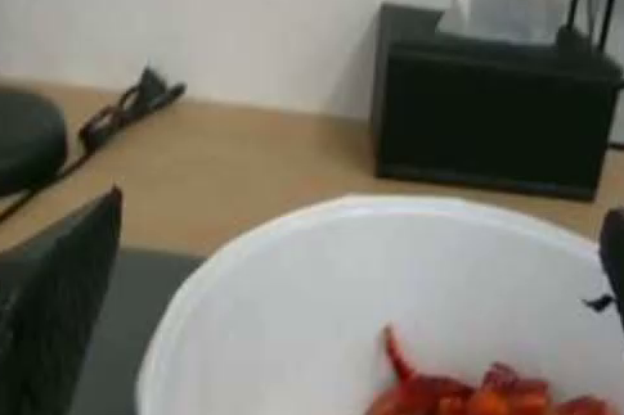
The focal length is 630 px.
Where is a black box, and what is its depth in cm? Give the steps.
Location: (467, 113)
Edge pixels: (374, 88), (612, 122)
Size in pixels = √((612 − 374)² + (122 − 88)²) = 240 px
True size ≈ 20.6 cm
Depth = focal length × true size / size in pixels = 630 × 20.6 / 240 = 54.1 cm
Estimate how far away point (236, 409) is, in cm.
26.6
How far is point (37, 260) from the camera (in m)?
0.096
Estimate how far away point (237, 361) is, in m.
0.263
